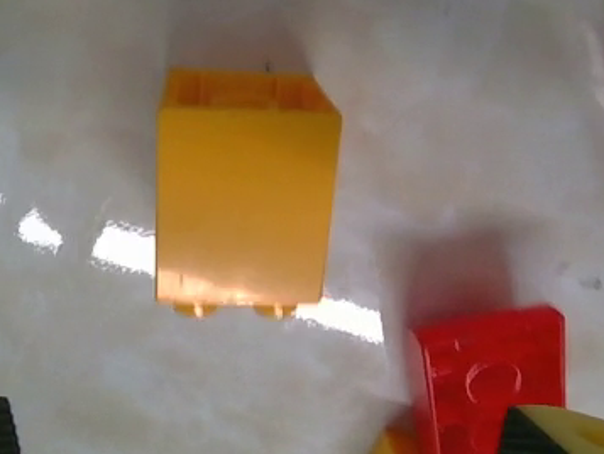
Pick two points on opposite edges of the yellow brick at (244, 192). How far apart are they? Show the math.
Actual size ≈ 3.1 cm
Endpoints: (158, 189), (332, 197)
Apparent size = √((332 - 158)² + (197 - 189)²) = 174 px
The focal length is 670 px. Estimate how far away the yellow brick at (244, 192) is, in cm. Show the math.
Distance from the camera = focal length × actual size / apparent size = 670 × 3.1 / 174 = 11.9 cm
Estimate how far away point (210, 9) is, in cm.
13.6
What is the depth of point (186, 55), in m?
0.14
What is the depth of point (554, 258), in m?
0.16
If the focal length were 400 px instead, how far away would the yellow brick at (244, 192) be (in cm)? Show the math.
Distance from the camera = focal length × actual size / apparent size = 400 × 3.1 / 174 = 7.1 cm
